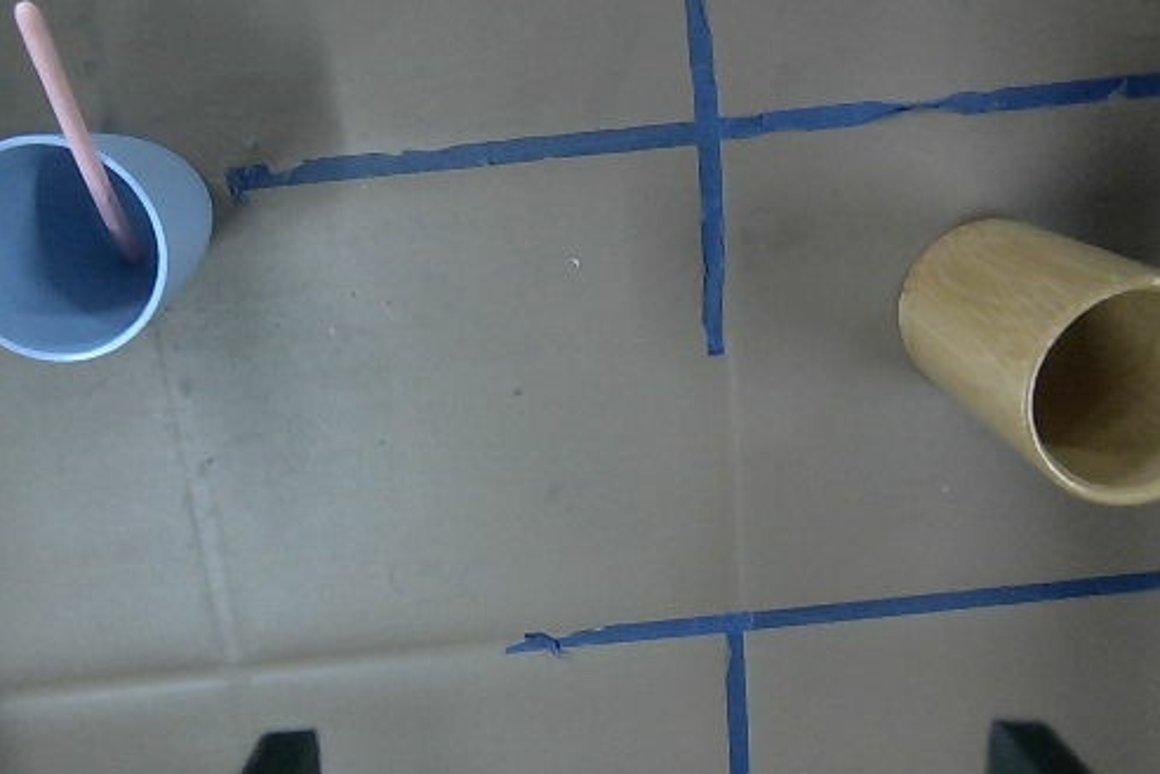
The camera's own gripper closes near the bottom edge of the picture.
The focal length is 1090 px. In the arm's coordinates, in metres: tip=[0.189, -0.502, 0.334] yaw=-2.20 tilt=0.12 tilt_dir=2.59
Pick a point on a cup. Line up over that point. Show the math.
Cup: at (1104, 363)
Spot straight below the gripper: (589, 328)
Error right in the picture ≈ 0.212 m
Error up in the picture ≈ -0.009 m
Picture right, in the arm's axes = (cos(yaw), sin(yaw)) = (cos(-2.20), sin(-2.20)) = (-0.589, -0.808)
Picture up, in the arm's axes = (-sin(yaw), cos(yaw)) = (0.808, -0.589)
Move = error right × picture right + error up × picture up = 0.212 × (-0.589, -0.808) + (-0.009) × (0.808, -0.589) = (-0.132, -0.166) m
Goal = tip + move = (0.189, -0.502) + (-0.132, -0.166) = (0.057, -0.668) m
Distance to move = √((-0.132)² + (-0.166)²) = 0.212 m
Lined up already (within 0.02 m)? 0.212 ≥ 0.02, so no
